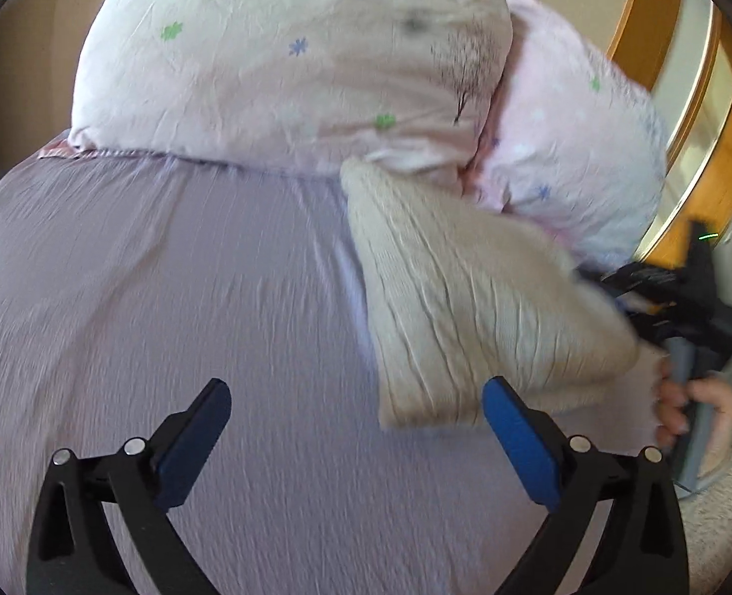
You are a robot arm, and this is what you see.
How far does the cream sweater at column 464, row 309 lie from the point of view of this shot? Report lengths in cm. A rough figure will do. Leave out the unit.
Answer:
15
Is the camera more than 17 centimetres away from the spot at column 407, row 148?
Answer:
Yes
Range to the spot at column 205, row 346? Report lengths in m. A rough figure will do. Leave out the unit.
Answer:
0.15
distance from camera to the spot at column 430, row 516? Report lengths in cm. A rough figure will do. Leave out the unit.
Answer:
13
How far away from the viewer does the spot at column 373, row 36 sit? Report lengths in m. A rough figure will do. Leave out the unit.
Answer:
0.22
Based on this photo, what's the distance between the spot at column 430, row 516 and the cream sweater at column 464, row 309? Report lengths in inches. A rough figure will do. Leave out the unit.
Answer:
4
